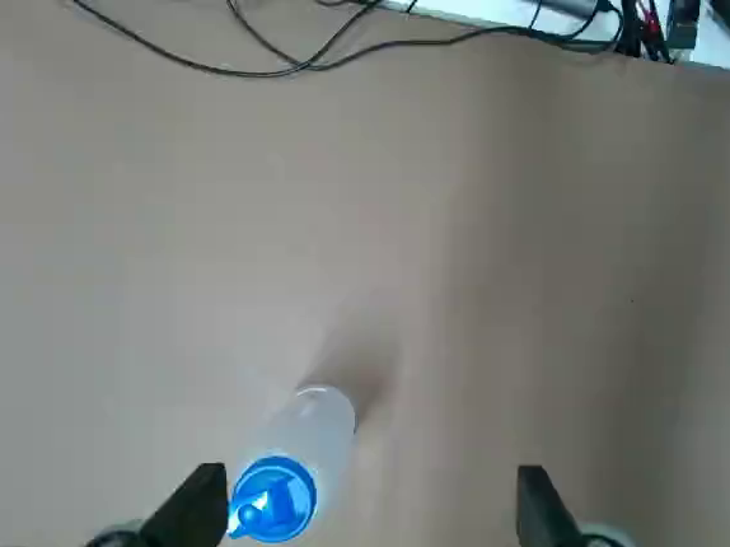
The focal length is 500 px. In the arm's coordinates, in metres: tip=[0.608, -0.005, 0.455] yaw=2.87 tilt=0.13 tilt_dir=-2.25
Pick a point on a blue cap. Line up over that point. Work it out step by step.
Blue cap: at (274, 503)
Going straight down, the gripper lands at: (383, 349)
Gap right in the image ≈ -0.080 m
Gap up in the image ≈ -0.092 m
Image right, in the arm's axes = (cos(yaw), sin(yaw)) = (cos(2.87), sin(2.87)) = (-0.963, 0.268)
Image up, in the arm's axes = (-sin(yaw), cos(yaw)) = (-0.268, -0.963)
Move = gap right × image right + gap up × image up = -0.080 × (-0.963, 0.268) + (-0.092) × (-0.268, -0.963) = (0.102, 0.067) m
Goal = tip + move = (0.608, -0.005) + (0.102, 0.067) = (0.710, 0.062) m
Distance to move = √(0.102² + 0.067²) = 0.122 m
Already lined up (within 0.02 m)? 0.122 ≥ 0.02, so no
